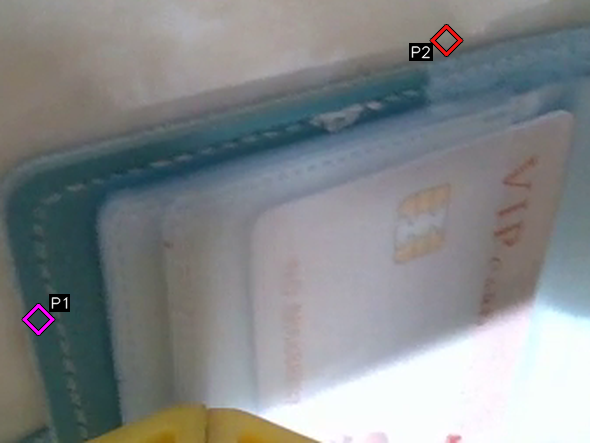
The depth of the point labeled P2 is 9.8 cm.
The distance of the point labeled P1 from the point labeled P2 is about 6.5 cm.
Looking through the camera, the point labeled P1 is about 7.9 cm away.
